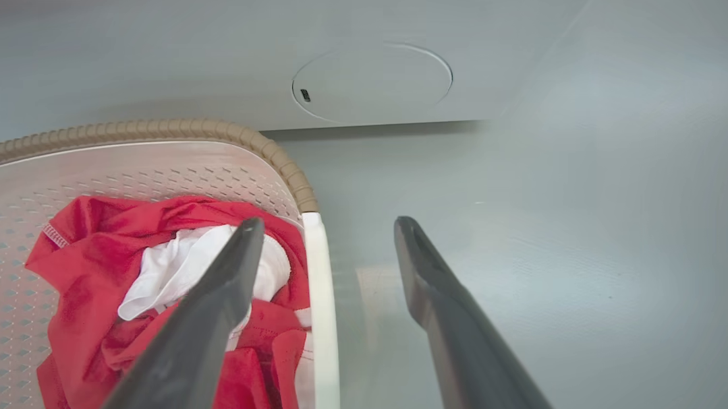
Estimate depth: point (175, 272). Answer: Approximately 20.8 centimeters.
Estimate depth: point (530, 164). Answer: Approximately 31.2 centimeters.
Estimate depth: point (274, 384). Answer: Approximately 19.8 centimeters.
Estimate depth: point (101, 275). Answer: Approximately 20.5 centimeters.
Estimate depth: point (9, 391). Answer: Approximately 20.0 centimeters.
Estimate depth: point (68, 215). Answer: Approximately 21.5 centimeters.
